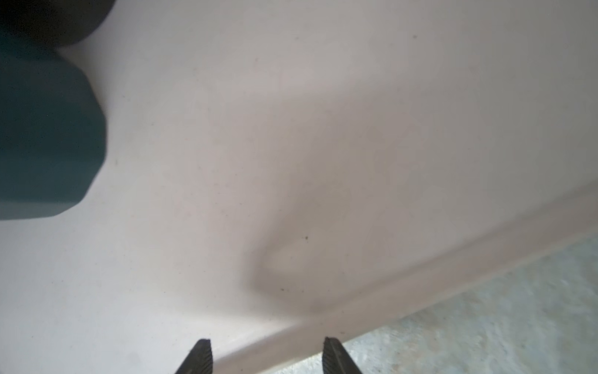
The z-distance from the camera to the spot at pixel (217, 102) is 4.6in.
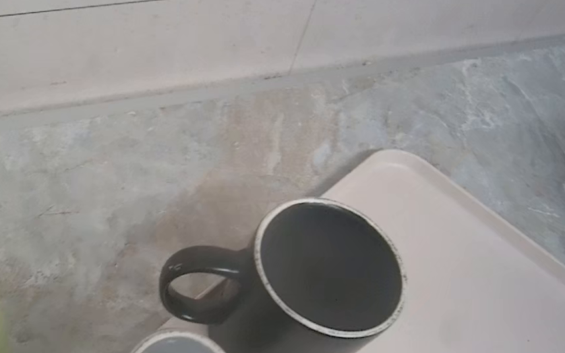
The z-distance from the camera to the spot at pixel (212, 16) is 17.7in.
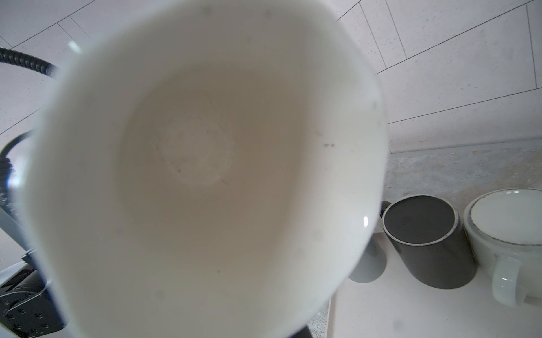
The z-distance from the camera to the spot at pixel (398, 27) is 13.6in.
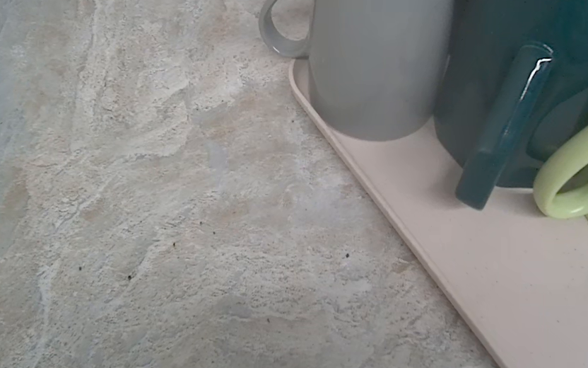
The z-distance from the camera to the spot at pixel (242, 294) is 9.4in.
